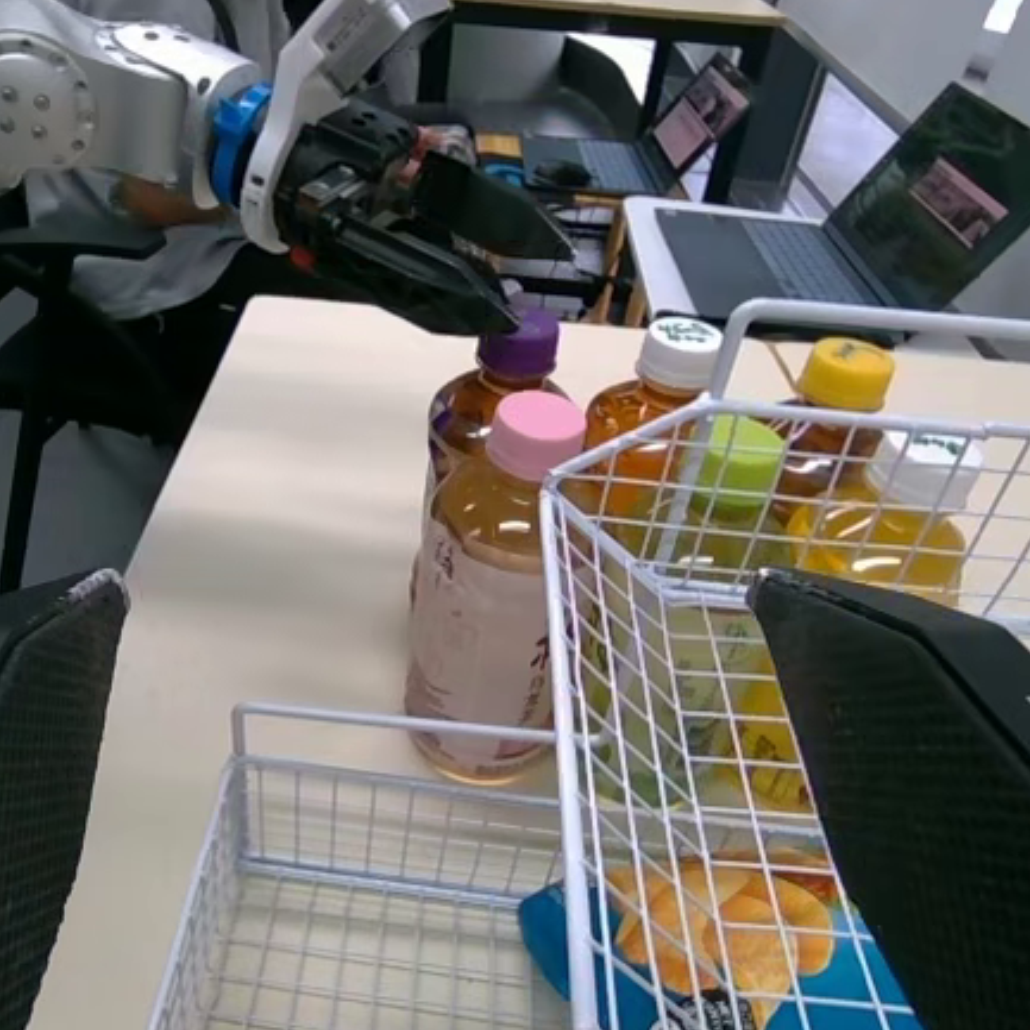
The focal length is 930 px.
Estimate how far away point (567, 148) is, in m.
1.61
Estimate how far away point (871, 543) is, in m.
0.29
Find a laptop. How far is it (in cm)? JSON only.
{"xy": [971, 174], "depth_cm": 93.9}
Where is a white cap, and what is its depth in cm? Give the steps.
Pixel: (681, 350)
Edge pixels: (668, 387), (689, 319)
Span in the image = sqrt((689 - 668)**2 + (387 - 319)**2) = 71 px
True span ~ 2.7 cm
Distance from the camera = focal length * true span / span in the image = 930 * 2.7 / 71 = 35.4 cm
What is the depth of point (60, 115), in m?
0.34
